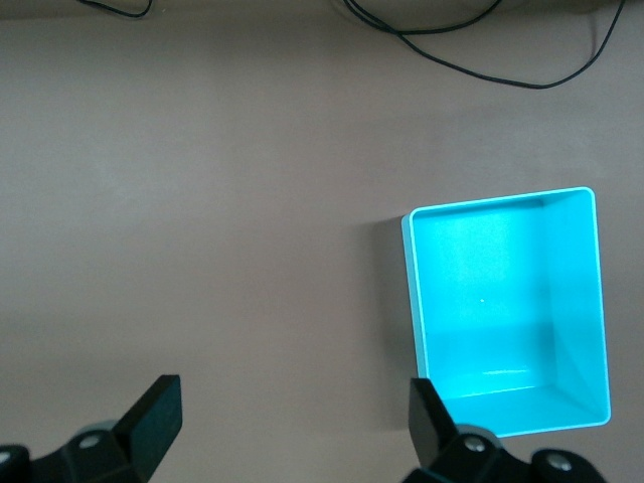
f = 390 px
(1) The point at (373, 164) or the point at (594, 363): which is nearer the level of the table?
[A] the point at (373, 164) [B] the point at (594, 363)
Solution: A
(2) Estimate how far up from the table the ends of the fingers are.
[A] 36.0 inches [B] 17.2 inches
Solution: B
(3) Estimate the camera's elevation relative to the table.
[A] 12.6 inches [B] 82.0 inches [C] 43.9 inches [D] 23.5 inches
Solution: D
